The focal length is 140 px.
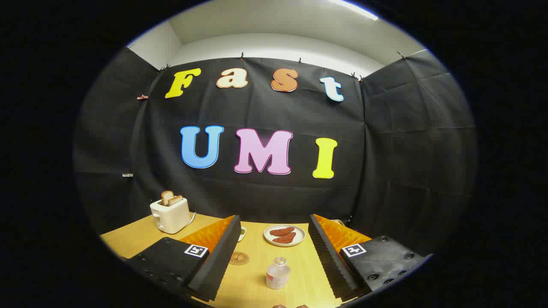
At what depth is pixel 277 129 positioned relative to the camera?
840 mm

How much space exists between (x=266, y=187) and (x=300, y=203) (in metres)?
0.26

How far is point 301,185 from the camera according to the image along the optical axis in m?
0.85

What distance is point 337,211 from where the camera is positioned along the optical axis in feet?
2.88

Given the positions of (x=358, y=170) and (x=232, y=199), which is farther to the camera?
(x=358, y=170)

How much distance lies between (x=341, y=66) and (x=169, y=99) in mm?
1529

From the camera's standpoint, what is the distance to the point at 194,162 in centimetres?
77.6

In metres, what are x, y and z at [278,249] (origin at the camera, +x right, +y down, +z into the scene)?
(0.003, 0.408, 0.450)

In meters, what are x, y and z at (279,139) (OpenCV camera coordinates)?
(0.010, -0.141, 0.838)

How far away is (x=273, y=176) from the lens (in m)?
0.83

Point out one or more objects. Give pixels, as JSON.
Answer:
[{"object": "table", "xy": [256, 282]}]

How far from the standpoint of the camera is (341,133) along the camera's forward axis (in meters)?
0.89

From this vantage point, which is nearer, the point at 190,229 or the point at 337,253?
the point at 337,253

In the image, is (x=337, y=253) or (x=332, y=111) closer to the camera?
(x=337, y=253)

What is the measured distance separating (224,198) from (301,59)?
1.37 meters

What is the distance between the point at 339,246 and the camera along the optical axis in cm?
7.6

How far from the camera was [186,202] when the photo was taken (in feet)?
1.91

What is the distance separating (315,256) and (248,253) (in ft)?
0.84
